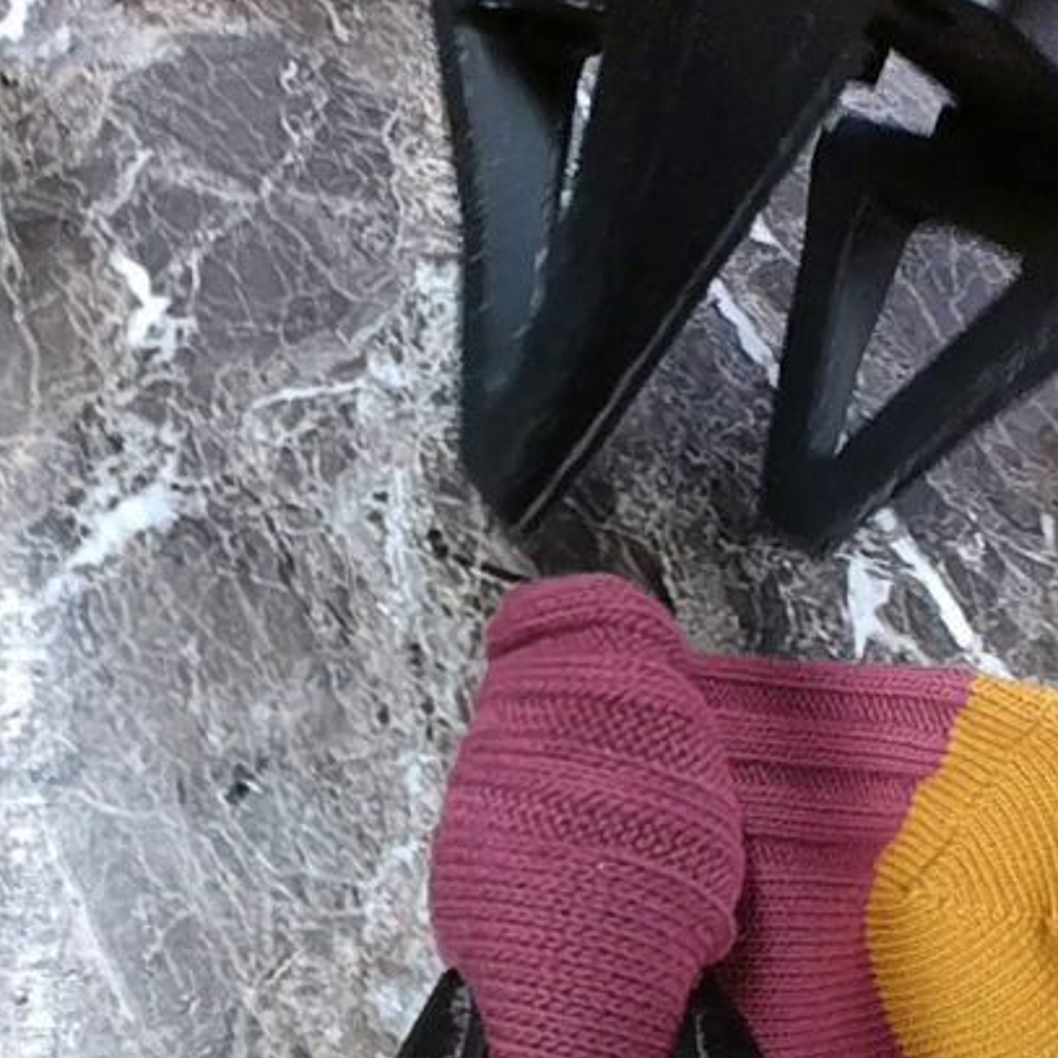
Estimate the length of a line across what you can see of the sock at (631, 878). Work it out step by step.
True span ≈ 3.1 cm
Edges: (435, 878), (739, 878)
Apparent span = 739 - 435 = 304 px
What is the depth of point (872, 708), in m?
0.114
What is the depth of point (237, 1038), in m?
0.094
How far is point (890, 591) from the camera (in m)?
0.153
